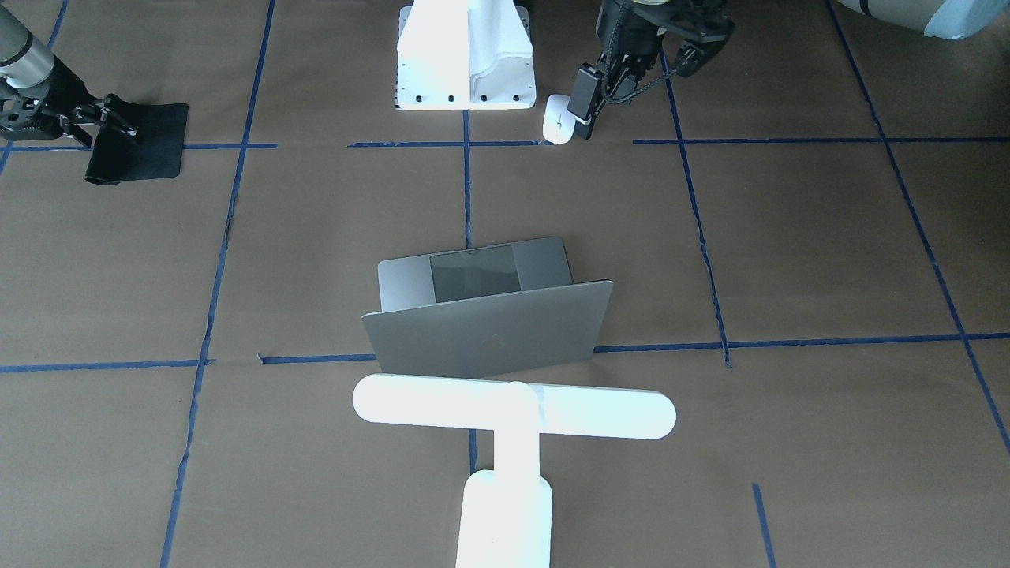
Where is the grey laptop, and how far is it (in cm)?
(506, 309), 66.5 cm
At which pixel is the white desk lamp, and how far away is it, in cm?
(506, 514), 42.2 cm
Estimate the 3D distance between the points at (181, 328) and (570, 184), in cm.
67.7
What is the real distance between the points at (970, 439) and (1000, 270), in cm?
32.4
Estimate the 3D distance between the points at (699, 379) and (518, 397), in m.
0.478
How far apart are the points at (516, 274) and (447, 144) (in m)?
0.295
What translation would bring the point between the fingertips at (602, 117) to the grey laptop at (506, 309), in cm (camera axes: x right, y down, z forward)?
-12.3, 24.4, -3.1
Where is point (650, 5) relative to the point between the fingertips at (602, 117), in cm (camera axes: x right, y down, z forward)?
2.0, -6.1, -15.9
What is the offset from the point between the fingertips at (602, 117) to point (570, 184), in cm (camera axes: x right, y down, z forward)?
-0.8, 3.2, 27.6
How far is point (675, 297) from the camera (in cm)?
88.8
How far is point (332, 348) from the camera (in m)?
0.832
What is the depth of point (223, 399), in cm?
79.0
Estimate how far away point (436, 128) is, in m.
1.012
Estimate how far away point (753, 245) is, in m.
0.933
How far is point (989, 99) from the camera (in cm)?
111.2
